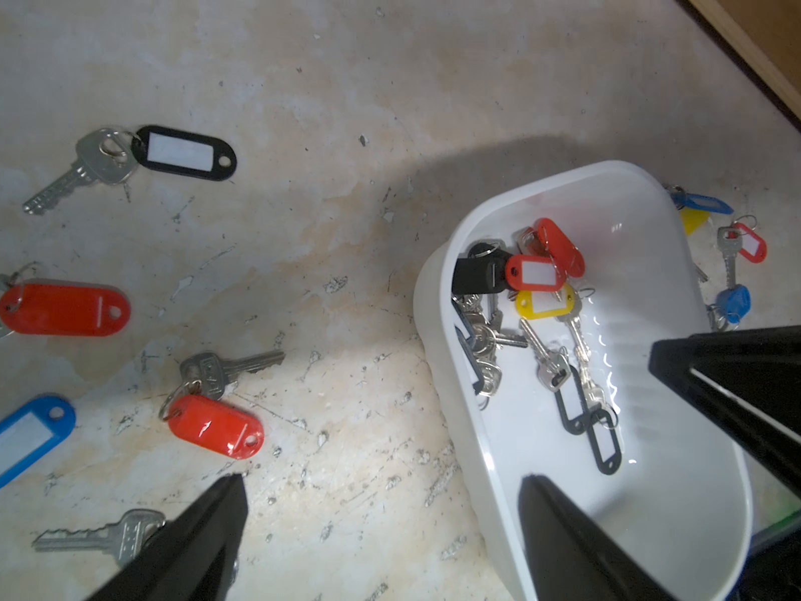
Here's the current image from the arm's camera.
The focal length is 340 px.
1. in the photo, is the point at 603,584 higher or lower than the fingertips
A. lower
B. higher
A
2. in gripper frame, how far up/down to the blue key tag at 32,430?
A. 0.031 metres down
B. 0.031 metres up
A
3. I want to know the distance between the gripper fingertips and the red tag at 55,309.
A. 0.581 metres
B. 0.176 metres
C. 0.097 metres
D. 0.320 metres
B
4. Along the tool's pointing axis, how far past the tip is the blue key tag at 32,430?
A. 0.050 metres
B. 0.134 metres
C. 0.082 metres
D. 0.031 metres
A
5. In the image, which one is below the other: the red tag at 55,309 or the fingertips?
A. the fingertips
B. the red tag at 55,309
A
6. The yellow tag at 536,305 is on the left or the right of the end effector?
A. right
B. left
A
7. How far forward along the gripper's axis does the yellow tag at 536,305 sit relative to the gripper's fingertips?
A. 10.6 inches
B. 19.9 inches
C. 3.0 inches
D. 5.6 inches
D
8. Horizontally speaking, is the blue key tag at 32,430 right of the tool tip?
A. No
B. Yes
A
